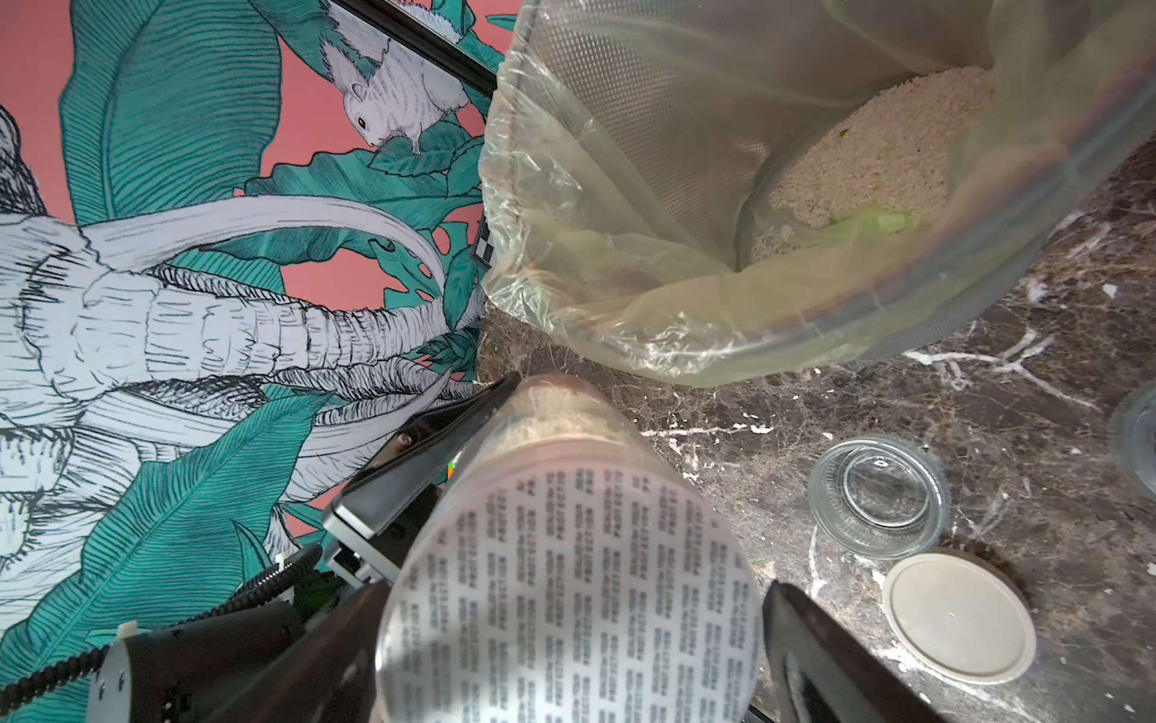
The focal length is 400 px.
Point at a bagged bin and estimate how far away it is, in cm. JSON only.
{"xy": [660, 103], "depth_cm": 28.9}
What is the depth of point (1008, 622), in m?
0.28
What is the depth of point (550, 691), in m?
0.08
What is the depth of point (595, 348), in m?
0.17
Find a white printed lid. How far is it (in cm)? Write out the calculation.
Position in the image: (575, 593)
Edge pixels: (394, 588), (758, 588)
Apparent size = 758 - 394 = 364 px
Actual size ≈ 7.4 cm
Depth = focal length · actual size / apparent size = 400 · 7.4 / 364 = 8.1 cm
